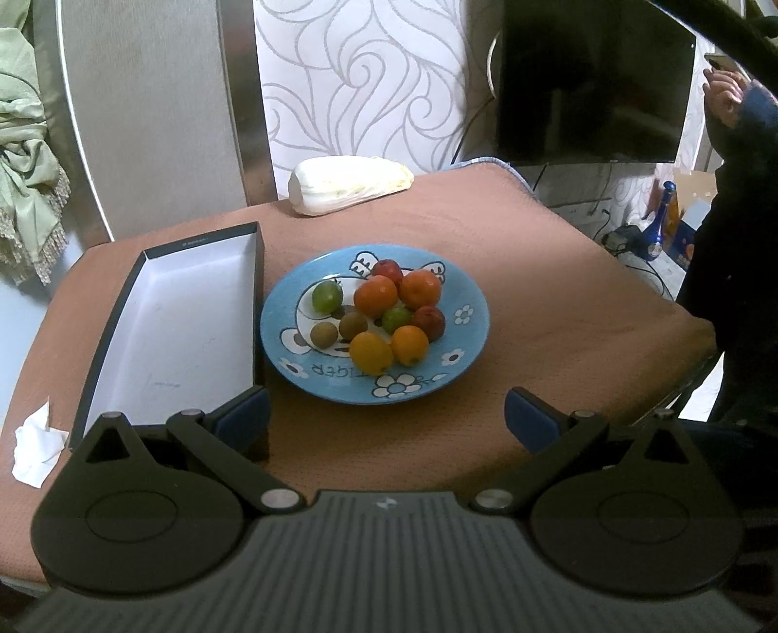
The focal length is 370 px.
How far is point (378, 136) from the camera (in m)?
0.676
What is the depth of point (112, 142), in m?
0.427
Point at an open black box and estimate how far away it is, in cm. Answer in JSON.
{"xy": [185, 311], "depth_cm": 36.7}
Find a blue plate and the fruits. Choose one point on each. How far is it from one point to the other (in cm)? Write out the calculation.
Blue plate: at (479, 311), depth ≈ 32.1 cm
Fruits: at (377, 314), depth ≈ 33.4 cm
Difference across the image ≈ 9.2 cm
Depth difference = 33.4 - 32.1 = 1.3 cm
Distance = √(difference across the image² + depth difference²) = √(9.2² + 1.3²) = 9.3 cm
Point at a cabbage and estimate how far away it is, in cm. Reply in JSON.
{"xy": [348, 182], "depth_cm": 50.2}
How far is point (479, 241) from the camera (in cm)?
46.1
